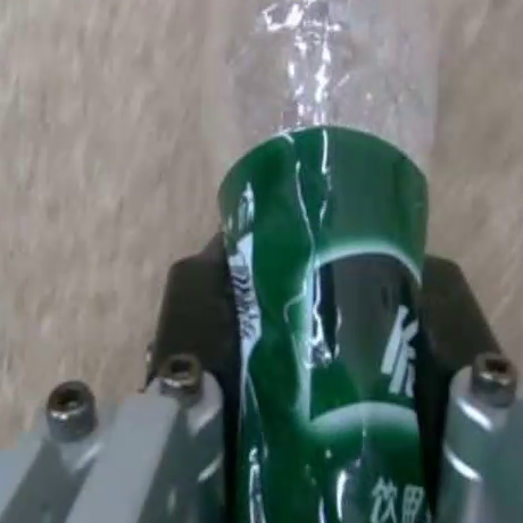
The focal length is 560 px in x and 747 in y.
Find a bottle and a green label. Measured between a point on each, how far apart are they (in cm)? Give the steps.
Bottle: pixel (293, 149), depth ≈ 10.6 cm
Green label: pixel (323, 206), depth ≈ 10.2 cm
Gap in the image plane ≈ 1.0 cm
Depth gap = 10.6 - 10.2 = 0.4 cm
Total distance = √(gap in the image plane² + depth gap²) = √(1.0² + 0.4²) = 1.1 cm
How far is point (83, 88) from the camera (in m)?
0.184
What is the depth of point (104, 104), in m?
0.181
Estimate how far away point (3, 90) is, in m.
0.186
